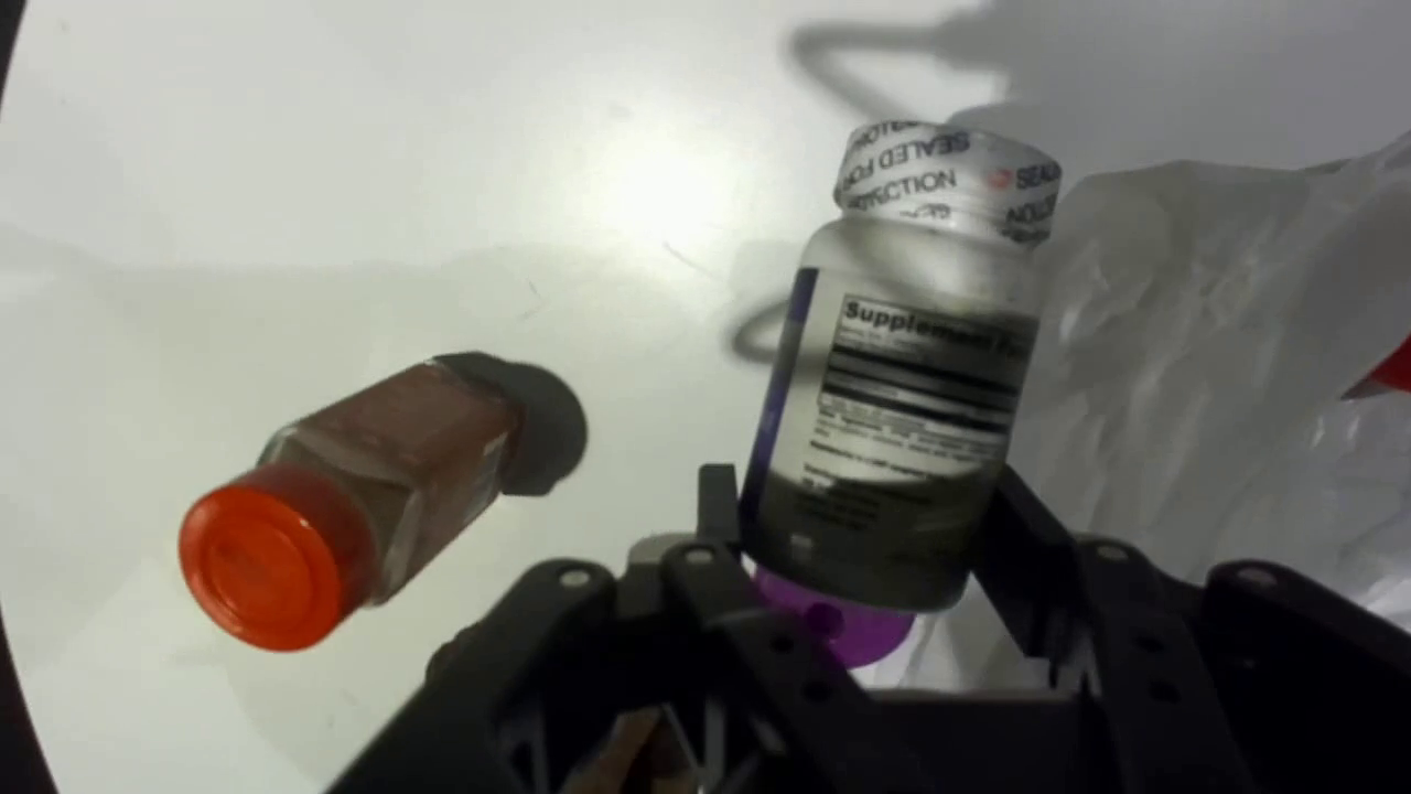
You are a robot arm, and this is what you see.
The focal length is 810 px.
Planning a pinch grasp on the tilted white-labelled plastic bottle: how wide is it? No need to be exact. Reply in plain English. -> roughly 0.04m
In the real world, how long is the tilted white-labelled plastic bottle? No need to be exact. Reply in plain English. -> Approximately 0.08m.
